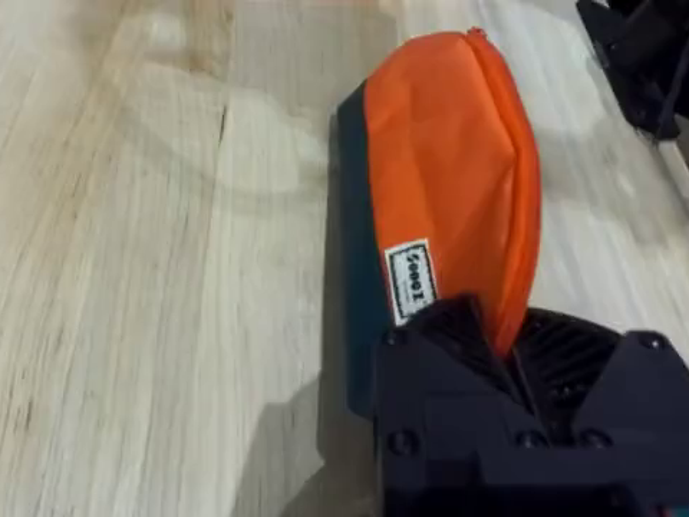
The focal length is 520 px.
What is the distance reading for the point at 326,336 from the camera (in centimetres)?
24.9

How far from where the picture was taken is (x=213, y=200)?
262 millimetres

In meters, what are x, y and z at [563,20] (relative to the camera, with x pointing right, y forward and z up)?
(0.214, 0.503, 0.232)

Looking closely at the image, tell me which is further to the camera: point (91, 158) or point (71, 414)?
point (91, 158)

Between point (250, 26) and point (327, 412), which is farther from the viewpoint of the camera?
point (250, 26)

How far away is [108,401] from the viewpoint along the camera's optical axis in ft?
0.668

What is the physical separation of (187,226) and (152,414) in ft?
0.286

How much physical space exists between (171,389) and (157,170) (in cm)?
10.7

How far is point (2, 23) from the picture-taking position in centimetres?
26.3

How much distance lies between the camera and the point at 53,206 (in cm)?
23.1

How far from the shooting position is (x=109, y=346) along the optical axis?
213 millimetres

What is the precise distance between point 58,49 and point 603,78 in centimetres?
44.8

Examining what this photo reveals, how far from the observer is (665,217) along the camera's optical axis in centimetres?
41.3

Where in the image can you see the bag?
[445,173]

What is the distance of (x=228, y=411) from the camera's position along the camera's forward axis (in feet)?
0.715

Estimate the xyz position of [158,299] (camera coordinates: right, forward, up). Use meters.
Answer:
(-0.080, 0.229, -0.018)

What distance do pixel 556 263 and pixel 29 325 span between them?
292 mm
